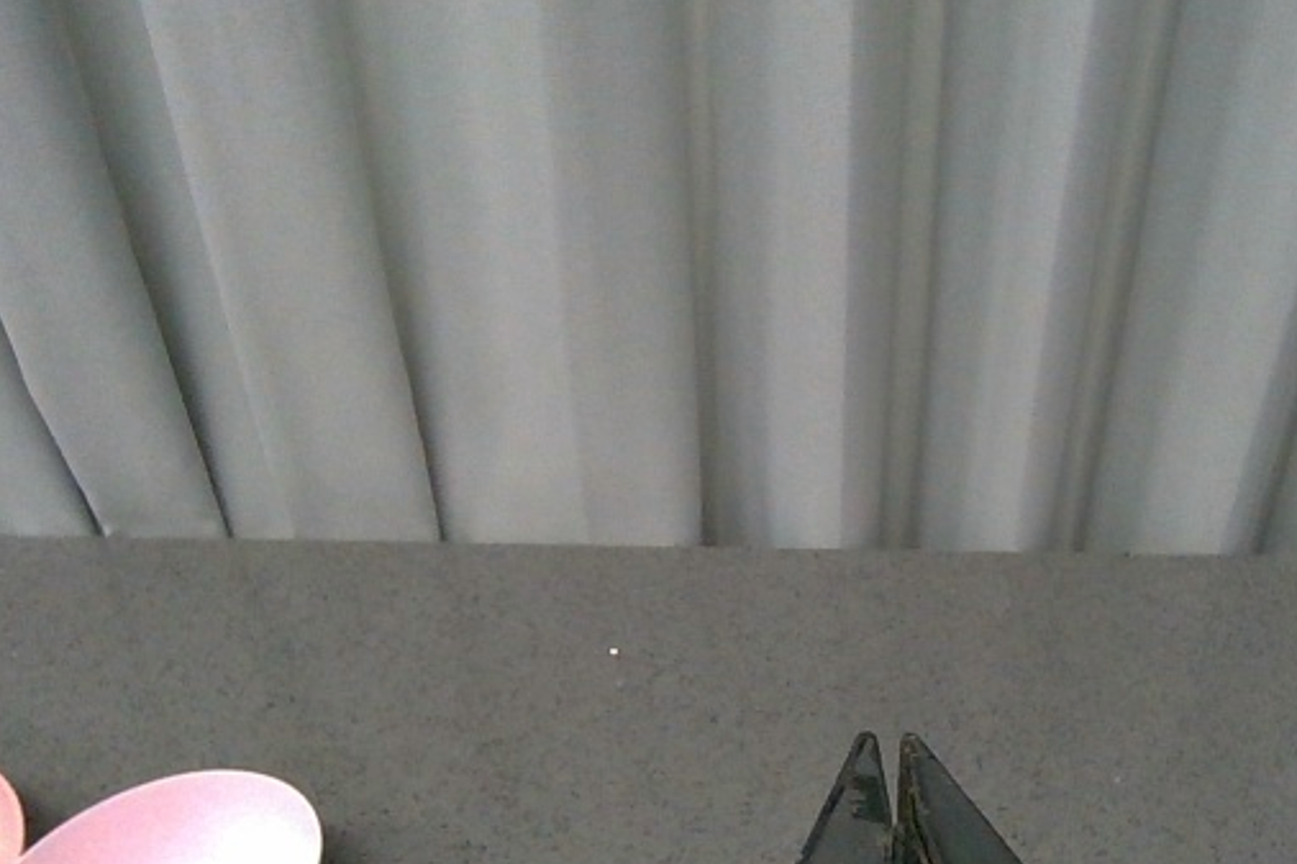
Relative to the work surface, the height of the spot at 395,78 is 0.29 m.
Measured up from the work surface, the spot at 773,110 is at 0.28 m.
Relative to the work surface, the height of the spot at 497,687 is 0.00 m.
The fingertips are 0.29 m off the work surface.
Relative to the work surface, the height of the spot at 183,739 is 0.00 m.
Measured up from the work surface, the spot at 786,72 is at 0.30 m.
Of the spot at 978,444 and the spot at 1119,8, the spot at 1119,8 is higher.
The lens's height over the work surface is 0.36 m.
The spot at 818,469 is 0.06 m above the work surface.
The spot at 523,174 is 0.25 m above the work surface.
